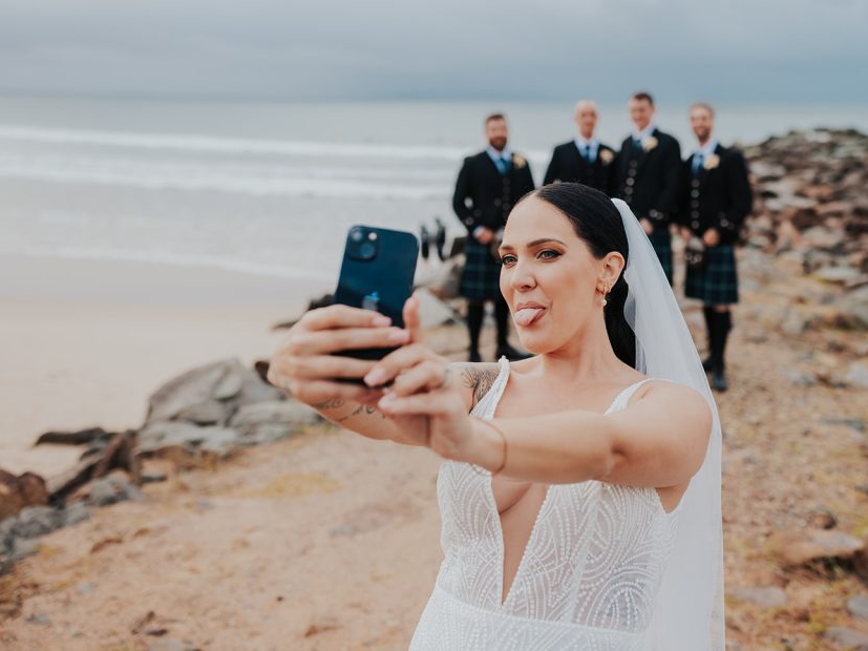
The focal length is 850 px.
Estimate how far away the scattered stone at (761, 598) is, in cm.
425.0
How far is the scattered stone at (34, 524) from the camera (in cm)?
498.0
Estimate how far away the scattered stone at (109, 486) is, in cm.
535.9
